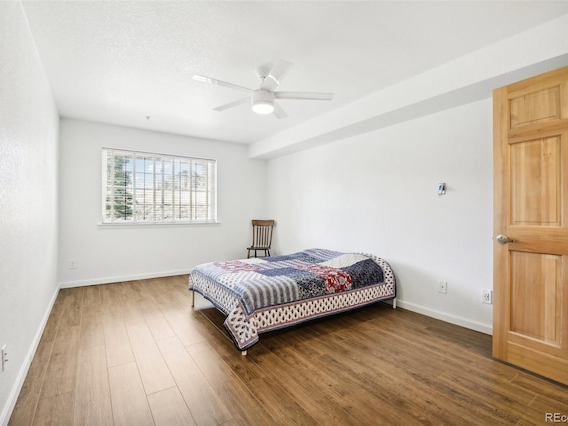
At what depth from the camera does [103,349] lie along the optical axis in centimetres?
244

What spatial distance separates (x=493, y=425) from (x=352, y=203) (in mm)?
2914

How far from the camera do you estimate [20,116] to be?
1.94 meters

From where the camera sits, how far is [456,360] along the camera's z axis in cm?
223

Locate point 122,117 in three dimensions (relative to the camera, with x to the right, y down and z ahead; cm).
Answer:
(-230, -137, 423)

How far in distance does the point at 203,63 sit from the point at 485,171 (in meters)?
2.83

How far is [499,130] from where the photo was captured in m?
2.20

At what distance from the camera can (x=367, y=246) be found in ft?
12.9

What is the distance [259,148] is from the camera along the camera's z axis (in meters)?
5.54

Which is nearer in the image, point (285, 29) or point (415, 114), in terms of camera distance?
point (285, 29)

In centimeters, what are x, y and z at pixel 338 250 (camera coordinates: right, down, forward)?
(82, 56, 437)

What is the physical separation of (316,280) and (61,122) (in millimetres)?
4270

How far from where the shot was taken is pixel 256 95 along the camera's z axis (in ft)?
8.90

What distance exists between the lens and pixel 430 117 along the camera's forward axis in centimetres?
322

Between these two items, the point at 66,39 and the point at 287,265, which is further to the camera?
the point at 287,265

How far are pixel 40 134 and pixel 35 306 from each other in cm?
149

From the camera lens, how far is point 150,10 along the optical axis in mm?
2012

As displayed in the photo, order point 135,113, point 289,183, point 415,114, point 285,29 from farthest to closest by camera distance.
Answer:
point 289,183 > point 135,113 > point 415,114 > point 285,29

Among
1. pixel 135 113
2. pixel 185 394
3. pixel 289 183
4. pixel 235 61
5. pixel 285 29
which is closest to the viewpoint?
pixel 185 394

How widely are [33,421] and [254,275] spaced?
1774 mm

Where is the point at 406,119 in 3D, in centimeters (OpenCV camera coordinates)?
(144, -110, 339)

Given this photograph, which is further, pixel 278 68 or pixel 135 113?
pixel 135 113

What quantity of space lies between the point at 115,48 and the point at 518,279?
3.66 meters
